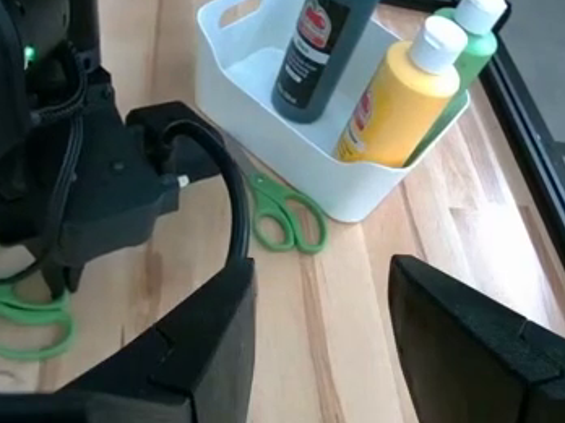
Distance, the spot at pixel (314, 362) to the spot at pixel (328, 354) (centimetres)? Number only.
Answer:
1.2
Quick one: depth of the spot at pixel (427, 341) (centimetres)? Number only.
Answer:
9.3
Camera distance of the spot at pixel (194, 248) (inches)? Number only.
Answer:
14.5
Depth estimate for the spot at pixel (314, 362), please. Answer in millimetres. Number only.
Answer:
347
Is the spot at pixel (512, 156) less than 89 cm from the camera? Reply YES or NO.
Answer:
YES
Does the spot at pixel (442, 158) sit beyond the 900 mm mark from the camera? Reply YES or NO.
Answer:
NO
